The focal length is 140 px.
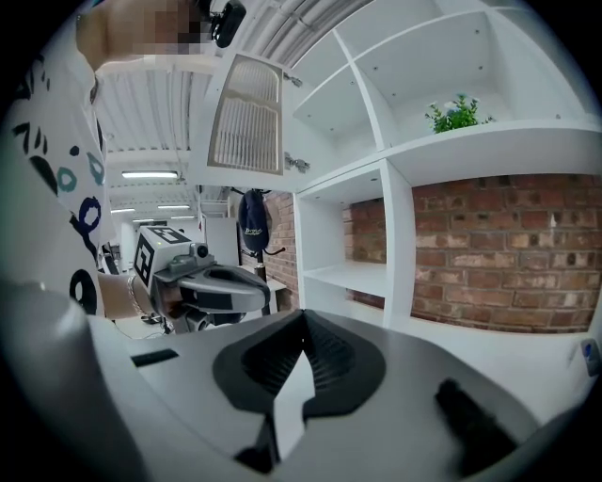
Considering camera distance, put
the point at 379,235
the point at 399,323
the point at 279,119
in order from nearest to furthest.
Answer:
the point at 399,323 → the point at 279,119 → the point at 379,235

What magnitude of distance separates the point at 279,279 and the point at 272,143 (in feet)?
3.579

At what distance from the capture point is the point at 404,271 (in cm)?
27.4

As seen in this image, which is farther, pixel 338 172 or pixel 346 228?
pixel 346 228

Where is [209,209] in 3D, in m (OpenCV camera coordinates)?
(-2.094, -0.690, 2.811)

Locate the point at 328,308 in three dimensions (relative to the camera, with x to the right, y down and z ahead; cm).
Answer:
(10.0, 26.3, 51.4)

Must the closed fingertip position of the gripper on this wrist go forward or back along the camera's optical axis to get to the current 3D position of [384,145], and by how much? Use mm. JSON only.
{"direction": "forward", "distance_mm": 108}

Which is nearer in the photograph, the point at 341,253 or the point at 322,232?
the point at 322,232

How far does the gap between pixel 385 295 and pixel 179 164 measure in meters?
3.772

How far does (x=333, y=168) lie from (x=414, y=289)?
1.842 feet

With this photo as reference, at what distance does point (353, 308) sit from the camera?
547mm

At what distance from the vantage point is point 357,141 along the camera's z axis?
19.21 inches

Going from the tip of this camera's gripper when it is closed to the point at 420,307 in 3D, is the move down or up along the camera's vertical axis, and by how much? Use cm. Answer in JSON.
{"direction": "down", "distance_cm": 19.1}

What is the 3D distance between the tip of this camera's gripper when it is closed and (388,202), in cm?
23.2

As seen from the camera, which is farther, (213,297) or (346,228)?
(346,228)

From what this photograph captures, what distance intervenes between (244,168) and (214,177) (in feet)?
0.265

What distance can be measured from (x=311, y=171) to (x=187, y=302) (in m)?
0.495

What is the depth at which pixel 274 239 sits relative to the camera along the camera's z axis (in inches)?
51.06

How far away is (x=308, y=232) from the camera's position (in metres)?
0.456

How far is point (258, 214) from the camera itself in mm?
639

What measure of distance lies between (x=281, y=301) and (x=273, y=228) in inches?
32.16

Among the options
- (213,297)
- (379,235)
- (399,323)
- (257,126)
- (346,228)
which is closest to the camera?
(213,297)

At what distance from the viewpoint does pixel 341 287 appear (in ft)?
1.868

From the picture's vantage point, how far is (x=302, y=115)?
0.433 metres

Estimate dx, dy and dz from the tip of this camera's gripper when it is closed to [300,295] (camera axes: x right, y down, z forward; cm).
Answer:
(-0.1, 13.0, 35.0)

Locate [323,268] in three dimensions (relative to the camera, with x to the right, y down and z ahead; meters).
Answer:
(0.069, 0.097, 0.473)

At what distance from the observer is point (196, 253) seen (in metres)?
0.169
